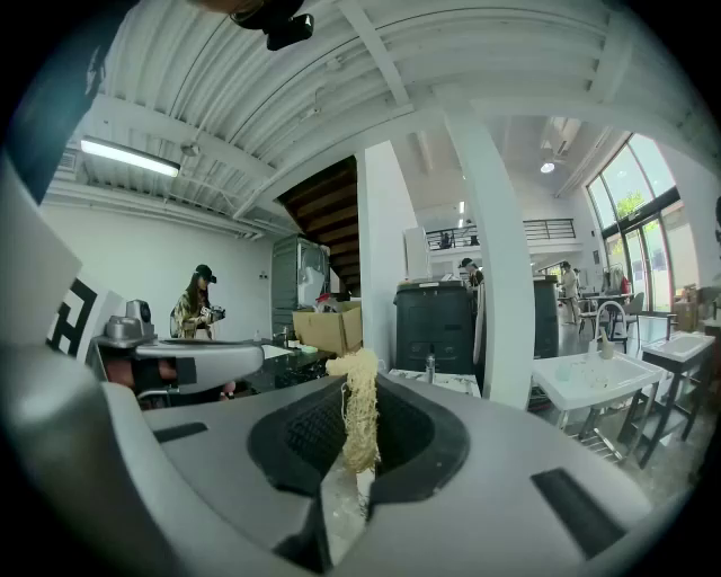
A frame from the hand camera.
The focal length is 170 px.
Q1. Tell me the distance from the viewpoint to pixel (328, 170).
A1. ~73 inches

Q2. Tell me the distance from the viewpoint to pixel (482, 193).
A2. ~29 inches

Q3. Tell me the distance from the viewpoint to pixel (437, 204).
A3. ~193 inches

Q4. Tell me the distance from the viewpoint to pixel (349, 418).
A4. ~4 inches

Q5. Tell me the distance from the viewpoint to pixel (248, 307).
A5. ~117 inches

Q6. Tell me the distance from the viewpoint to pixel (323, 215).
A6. ~97 inches

